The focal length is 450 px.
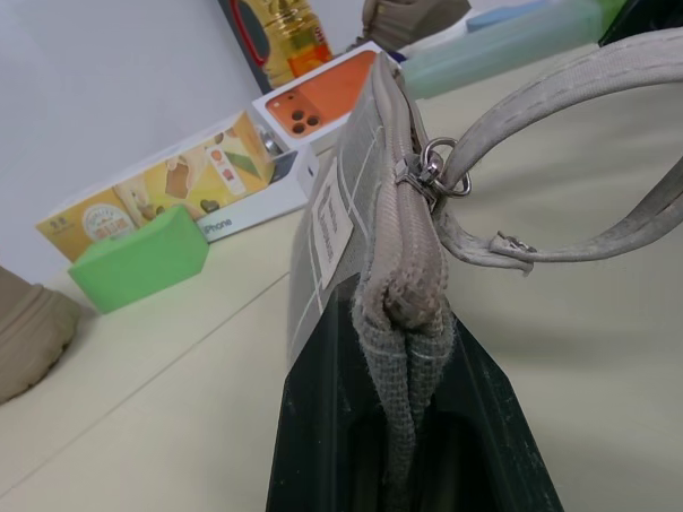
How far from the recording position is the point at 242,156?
0.386m

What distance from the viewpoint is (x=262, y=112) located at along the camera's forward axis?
52.3 cm

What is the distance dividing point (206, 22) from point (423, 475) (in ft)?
3.087

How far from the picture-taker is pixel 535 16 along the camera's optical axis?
173 mm

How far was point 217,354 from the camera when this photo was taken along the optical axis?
10.32 inches

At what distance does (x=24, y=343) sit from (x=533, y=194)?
0.360 meters

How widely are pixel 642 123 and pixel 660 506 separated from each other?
228 mm

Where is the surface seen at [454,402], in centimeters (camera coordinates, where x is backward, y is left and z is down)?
(-6.1, -1.5, 2.0)

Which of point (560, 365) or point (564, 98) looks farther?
point (560, 365)

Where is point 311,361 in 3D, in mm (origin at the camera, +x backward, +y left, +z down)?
(-67, 5, 16)

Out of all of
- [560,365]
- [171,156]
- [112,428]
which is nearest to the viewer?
[560,365]

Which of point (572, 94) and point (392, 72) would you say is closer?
point (572, 94)

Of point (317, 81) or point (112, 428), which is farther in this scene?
point (317, 81)

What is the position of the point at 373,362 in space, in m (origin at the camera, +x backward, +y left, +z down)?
(-0.062, -0.004, 0.015)

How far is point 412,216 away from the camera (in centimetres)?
7.5

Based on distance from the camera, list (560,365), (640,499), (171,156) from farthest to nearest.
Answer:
(171,156) → (560,365) → (640,499)

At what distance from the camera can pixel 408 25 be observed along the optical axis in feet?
2.032

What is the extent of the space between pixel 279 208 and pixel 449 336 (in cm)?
35.2

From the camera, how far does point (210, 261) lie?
1.292 feet

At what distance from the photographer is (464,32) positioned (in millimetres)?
599

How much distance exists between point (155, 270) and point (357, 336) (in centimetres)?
35.0

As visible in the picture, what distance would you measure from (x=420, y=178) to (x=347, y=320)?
0.101ft

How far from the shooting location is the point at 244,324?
0.909ft
